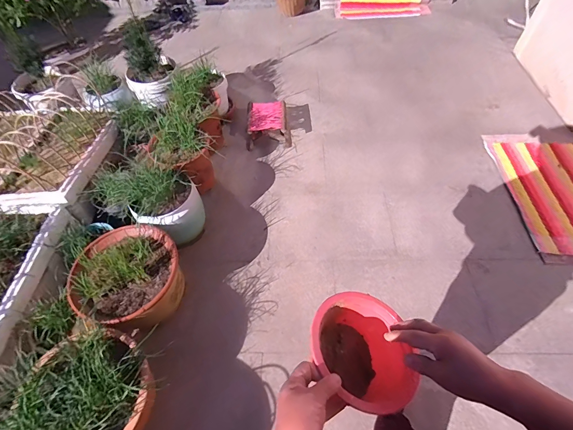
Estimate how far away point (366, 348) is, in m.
0.465
